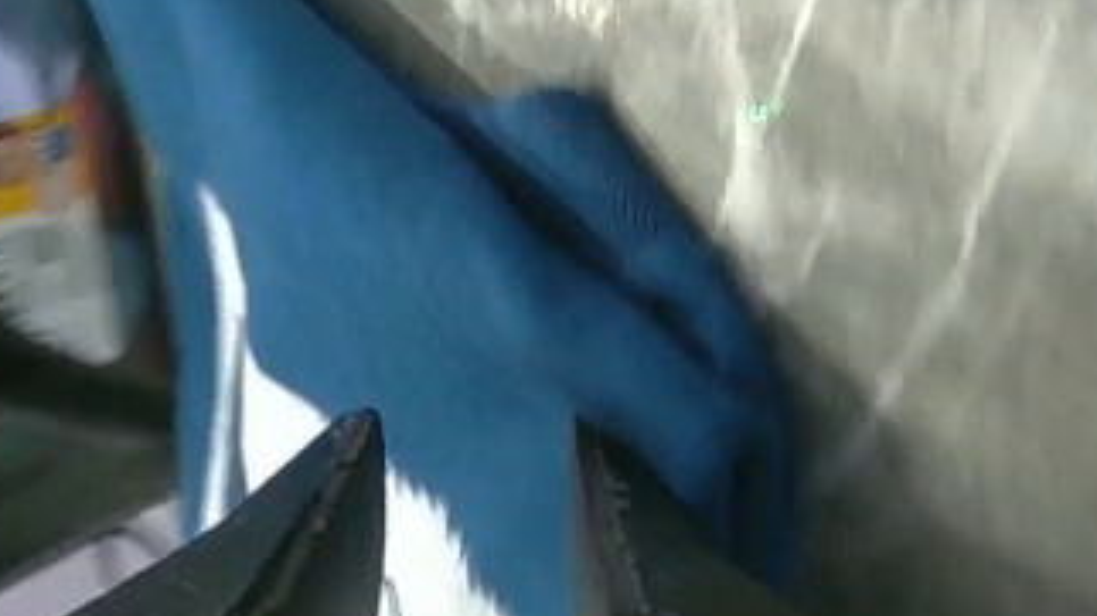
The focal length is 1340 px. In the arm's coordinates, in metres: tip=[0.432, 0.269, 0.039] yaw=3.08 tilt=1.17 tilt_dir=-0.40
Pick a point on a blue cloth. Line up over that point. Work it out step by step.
Blue cloth: pixel (475, 270)
Going straight down, the gripper lands at: (527, 431)
Gap right in the image ~ -0.012 m
Gap up in the image ~ 0.015 m
Image right, in the arm's axes = (cos(yaw), sin(yaw)) = (cos(3.08), sin(3.08)) = (-0.998, 0.062)
Image up, in the arm's axes = (-sin(yaw), cos(yaw)) = (-0.062, -0.998)
Move = gap right * image right + gap up * image up = -0.012 * (-0.998, 0.062) + 0.015 * (-0.062, -0.998) = (0.011, -0.016) m
Target = tip + move = (0.432, 0.269) + (0.011, -0.016) = (0.443, 0.253) m
Length of the move = sqrt(0.011**2 + (-0.016)**2) = 0.019 m
Lined up before moving (within 0.02 m)? 0.019 < 0.02, so yes
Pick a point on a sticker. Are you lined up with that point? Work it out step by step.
Sticker: pixel (35, 243)
Going straight down, the gripper lands at: (527, 431)
Gap right in the image ~ -0.391 m
Gap up in the image ~ -0.177 m (measured in the arm's xy plane; from this camera angle, the point appears above the landing spot)
Image right, in the arm's axes = (cos(yaw), sin(yaw)) = (cos(3.08), sin(3.08)) = (-0.998, 0.062)
Image up, in the arm's axes = (-sin(yaw), cos(yaw)) = (-0.062, -0.998)
Move = gap right * image right + gap up * image up = -0.391 * (-0.998, 0.062) + (-0.177) * (-0.062, -0.998) = (0.401, 0.152) m
Target = tip + move = (0.432, 0.269) + (0.401, 0.152) = (0.833, 0.421) m
Length of the move = sqrt(0.401**2 + 0.152**2) = 0.429 m
Lined up (within 0.02 m)? 0.429 >= 0.02, so no
